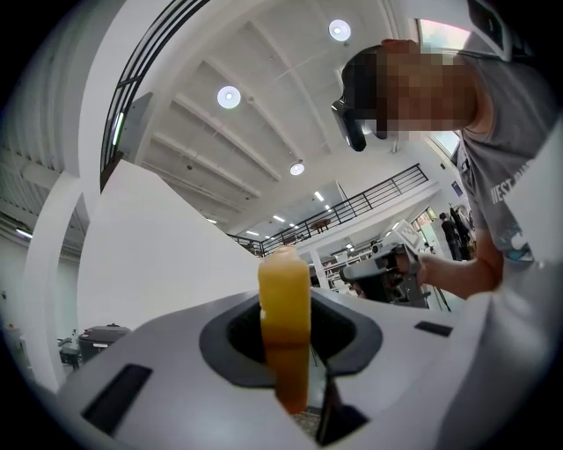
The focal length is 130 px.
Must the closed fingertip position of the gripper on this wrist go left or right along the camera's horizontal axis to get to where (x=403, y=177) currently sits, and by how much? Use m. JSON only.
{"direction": "right", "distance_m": 4.611}

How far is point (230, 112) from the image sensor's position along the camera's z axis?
3.445 metres

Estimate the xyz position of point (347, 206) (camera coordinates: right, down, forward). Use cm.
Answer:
(251.1, -75.3, 499.3)

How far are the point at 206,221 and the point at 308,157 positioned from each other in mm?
5322

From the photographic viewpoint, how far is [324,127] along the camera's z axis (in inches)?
171.99

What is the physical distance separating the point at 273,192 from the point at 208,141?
160.35 inches

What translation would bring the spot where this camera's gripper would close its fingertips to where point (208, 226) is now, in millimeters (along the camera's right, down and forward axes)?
(-1679, -21, 2604)

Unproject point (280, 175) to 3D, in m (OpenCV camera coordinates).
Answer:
(-0.212, -2.600, 6.691)

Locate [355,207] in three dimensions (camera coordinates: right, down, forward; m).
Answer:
(2.930, -0.699, 5.032)

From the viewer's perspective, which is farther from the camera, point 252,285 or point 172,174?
point 172,174

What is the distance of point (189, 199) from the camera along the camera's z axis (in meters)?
5.979

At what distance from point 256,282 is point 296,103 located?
574.8cm

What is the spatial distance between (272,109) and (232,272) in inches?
200.21

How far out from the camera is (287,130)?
445.9cm

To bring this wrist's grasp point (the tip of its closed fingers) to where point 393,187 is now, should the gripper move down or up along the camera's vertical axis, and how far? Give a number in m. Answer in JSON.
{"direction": "up", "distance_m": 1.479}

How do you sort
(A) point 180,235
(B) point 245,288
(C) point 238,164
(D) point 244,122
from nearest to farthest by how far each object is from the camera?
(A) point 180,235 → (B) point 245,288 → (D) point 244,122 → (C) point 238,164

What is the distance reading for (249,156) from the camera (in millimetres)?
5017

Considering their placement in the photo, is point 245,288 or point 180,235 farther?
point 245,288

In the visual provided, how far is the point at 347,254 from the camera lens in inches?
184.32

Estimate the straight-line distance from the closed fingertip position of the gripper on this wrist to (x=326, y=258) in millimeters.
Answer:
9778

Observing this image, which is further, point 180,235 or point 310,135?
point 310,135

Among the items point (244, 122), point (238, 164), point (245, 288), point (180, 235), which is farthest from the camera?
point (238, 164)

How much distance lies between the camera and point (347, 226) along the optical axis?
14.919 ft

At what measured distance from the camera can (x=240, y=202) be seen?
7606 millimetres

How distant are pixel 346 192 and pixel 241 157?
4716 mm

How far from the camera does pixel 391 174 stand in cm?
432.1

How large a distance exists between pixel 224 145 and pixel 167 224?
400.7 centimetres
